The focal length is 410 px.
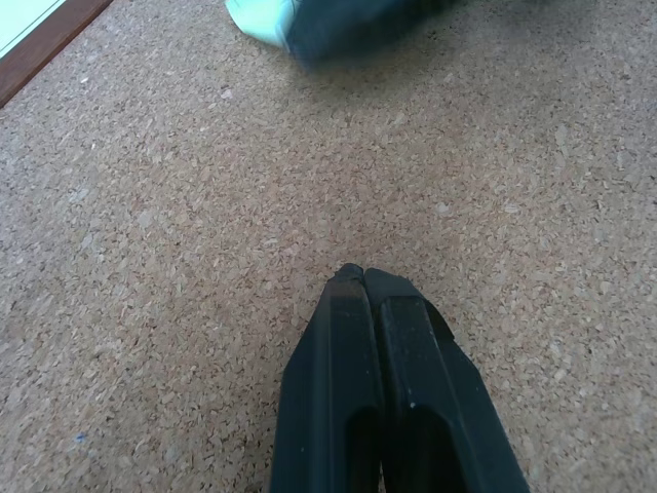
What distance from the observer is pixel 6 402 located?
0.100 metres

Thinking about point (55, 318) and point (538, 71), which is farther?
point (538, 71)

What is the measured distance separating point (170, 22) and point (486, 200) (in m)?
0.145

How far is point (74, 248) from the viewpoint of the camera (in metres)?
0.119

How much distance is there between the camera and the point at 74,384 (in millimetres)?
101

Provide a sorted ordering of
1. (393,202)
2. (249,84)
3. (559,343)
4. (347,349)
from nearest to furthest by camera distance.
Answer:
(347,349)
(559,343)
(393,202)
(249,84)

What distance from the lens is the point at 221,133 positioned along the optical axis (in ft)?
0.443

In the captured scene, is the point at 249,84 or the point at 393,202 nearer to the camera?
the point at 393,202

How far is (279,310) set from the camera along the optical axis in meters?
0.105

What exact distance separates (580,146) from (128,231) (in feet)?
0.455

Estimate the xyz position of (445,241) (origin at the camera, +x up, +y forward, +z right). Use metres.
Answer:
(0.002, 0.111, 0.032)

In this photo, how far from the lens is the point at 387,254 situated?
110mm

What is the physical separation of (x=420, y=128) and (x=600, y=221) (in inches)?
2.29

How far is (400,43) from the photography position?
5.84 inches

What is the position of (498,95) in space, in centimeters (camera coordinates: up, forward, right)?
(5.1, 13.3, 5.6)

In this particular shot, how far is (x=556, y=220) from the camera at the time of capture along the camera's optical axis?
0.111 m

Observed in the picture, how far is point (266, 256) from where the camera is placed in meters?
0.113

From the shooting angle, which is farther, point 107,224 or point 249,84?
point 249,84

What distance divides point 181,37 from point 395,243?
0.124 m

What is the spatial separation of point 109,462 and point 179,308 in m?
0.038

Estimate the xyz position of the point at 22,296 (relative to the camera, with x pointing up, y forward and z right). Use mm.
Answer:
(-13, 113, -87)

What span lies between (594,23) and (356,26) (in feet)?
0.311

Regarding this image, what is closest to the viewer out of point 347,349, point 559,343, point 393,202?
point 347,349
